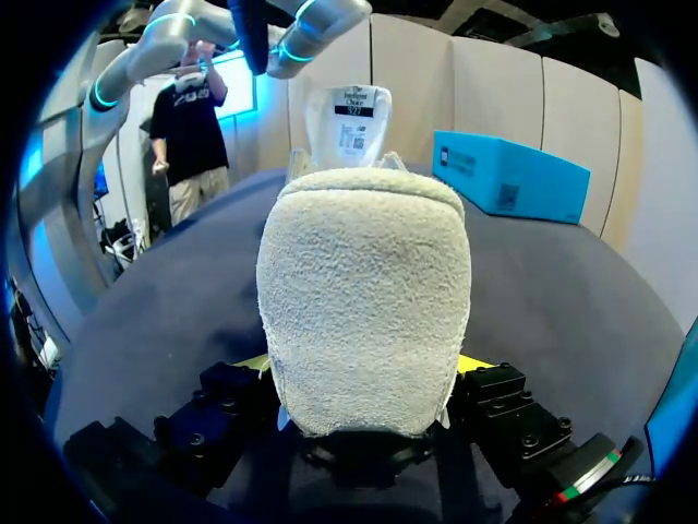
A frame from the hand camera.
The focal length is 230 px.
> Calculate the distance from the spot at pixel 474,203 to the spot at pixel 332,352.
(1) 91mm (2) 442mm (3) 42mm (4) 201mm
2
> Calculate the distance from the spot at pixel 420,105 to the spot at pixel 384,84.
(1) 86mm (2) 319mm (3) 166mm (4) 615mm
2
> Calculate the distance from the spot at pixel 264,167 to the spot at pixel 315,411.
(1) 3826mm (2) 2109mm (3) 12596mm (4) 6942mm
2
